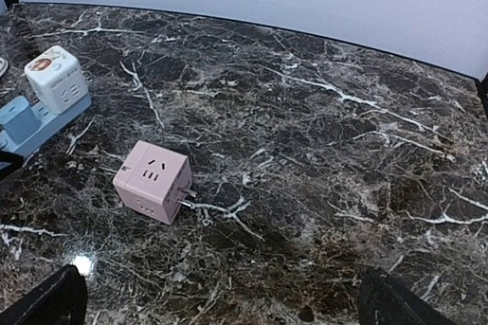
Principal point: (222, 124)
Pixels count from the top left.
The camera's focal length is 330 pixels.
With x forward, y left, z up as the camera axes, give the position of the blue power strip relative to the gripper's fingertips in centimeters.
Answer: (24.9, 23.0, 5.0)
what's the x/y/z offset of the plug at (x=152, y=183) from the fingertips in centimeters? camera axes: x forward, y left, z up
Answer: (21.4, 6.8, -0.5)
